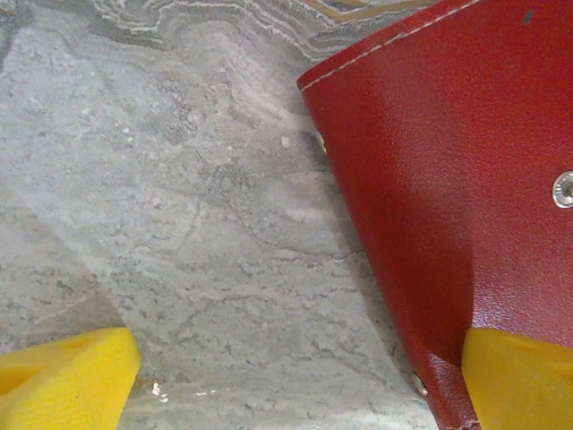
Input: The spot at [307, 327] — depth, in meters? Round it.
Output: 0.10
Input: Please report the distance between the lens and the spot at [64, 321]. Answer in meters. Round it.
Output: 0.09
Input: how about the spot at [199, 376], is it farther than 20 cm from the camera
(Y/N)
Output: N
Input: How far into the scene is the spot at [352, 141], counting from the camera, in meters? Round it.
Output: 0.08
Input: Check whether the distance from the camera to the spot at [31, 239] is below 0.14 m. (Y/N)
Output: Y
